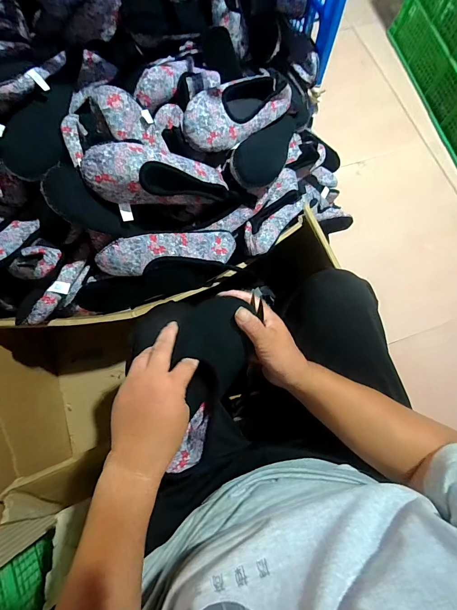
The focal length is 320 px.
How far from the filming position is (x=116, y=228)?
57.6 cm

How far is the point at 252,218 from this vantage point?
662 mm

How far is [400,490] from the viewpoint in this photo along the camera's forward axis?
0.326 m

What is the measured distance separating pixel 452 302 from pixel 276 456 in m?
0.987

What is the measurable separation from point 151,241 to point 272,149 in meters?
0.306

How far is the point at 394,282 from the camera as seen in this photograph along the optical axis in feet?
4.056

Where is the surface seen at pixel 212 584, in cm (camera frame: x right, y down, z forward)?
(-1.3, 22.1, 25.3)

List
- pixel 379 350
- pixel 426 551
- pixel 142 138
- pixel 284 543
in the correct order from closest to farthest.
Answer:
1. pixel 426 551
2. pixel 284 543
3. pixel 379 350
4. pixel 142 138

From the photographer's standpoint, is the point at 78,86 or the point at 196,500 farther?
the point at 78,86

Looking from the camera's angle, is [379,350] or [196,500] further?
[379,350]

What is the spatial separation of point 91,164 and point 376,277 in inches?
44.63

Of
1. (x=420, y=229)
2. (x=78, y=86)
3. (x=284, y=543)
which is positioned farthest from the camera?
(x=420, y=229)

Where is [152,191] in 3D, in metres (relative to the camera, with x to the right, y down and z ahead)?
(-0.128, -0.192, 0.542)

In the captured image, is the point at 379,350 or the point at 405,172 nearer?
the point at 379,350

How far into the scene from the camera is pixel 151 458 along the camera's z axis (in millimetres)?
305

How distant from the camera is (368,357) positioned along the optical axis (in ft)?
1.535

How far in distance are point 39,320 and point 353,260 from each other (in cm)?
115.3

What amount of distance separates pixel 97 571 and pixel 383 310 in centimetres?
123.9

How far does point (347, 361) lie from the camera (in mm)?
481

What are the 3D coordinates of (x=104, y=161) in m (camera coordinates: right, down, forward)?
(-0.191, -0.221, 0.492)

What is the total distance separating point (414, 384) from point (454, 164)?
0.811 m

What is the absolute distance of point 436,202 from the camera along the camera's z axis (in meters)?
1.110

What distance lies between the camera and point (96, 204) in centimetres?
55.0
